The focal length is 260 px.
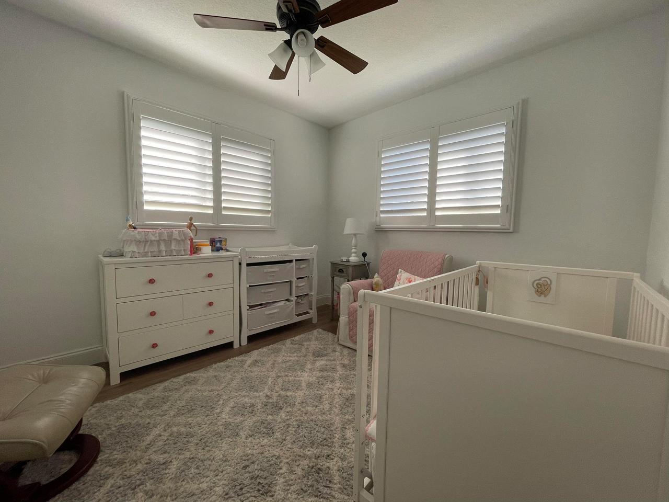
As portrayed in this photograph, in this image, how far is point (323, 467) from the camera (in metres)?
1.18

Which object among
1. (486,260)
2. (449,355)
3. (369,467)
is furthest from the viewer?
(486,260)

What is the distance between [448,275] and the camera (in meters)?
1.42

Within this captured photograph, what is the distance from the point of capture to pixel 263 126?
303 centimetres

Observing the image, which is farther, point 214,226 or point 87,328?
point 214,226

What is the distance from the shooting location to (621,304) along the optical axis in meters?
1.80

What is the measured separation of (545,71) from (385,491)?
2.89m

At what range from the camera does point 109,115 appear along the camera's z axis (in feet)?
6.75

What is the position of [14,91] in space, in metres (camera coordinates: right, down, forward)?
(-2.10, -1.05, 1.72)

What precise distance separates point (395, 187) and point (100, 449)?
300 centimetres

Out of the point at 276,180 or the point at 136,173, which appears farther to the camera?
the point at 276,180

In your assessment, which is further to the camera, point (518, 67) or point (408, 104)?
point (408, 104)

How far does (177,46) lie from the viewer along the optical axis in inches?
80.9

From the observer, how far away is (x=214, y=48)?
6.76 ft

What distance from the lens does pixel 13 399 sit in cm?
107

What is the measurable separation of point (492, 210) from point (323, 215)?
7.04 feet

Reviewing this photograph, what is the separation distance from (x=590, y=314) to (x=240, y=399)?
2078 mm

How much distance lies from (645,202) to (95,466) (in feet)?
11.1

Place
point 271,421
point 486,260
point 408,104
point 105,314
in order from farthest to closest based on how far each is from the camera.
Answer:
point 408,104 → point 486,260 → point 105,314 → point 271,421

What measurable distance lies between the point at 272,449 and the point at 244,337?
1.30 metres

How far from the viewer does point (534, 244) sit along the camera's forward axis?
6.96ft

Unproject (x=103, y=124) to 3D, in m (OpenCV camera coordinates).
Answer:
(-1.80, -0.99, 2.04)

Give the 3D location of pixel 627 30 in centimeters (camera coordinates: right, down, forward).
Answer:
(194, -146, 173)
